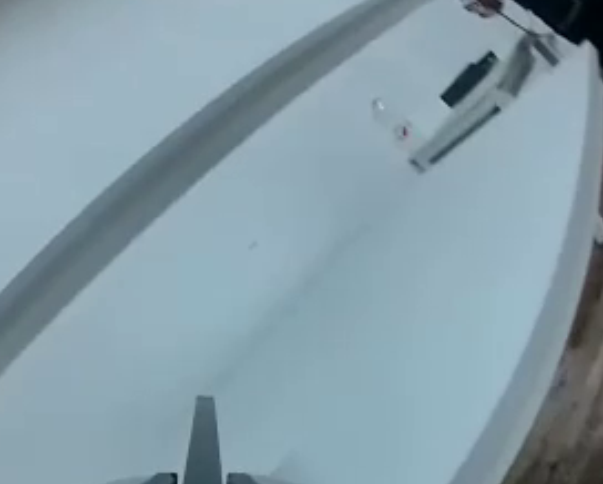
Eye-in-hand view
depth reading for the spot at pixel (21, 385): 32.7 inches
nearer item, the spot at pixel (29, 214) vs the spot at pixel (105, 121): the spot at pixel (29, 214)
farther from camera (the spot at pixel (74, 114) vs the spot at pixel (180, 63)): the spot at pixel (180, 63)
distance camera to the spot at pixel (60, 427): 32.9 inches
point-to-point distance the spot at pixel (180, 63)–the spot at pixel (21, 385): 55.4 inches
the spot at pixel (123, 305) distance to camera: 41.2 inches
